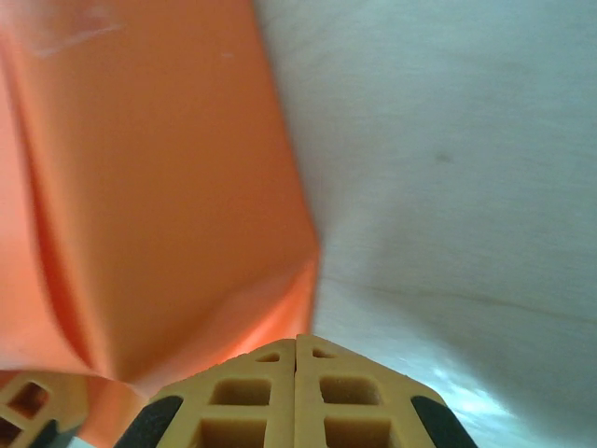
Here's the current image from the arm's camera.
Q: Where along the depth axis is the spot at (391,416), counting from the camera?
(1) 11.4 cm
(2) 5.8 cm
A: (2) 5.8 cm
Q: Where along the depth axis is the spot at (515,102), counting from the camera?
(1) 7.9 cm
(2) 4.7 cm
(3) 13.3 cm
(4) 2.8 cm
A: (1) 7.9 cm
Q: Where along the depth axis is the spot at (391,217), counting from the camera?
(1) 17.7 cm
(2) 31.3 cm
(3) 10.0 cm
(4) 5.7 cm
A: (3) 10.0 cm
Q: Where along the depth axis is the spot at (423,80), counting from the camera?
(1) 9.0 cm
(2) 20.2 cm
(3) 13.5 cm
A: (1) 9.0 cm
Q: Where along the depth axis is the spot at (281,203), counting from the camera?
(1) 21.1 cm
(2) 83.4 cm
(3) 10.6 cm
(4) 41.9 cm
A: (3) 10.6 cm
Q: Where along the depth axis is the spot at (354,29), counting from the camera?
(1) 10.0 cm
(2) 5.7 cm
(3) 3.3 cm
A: (1) 10.0 cm
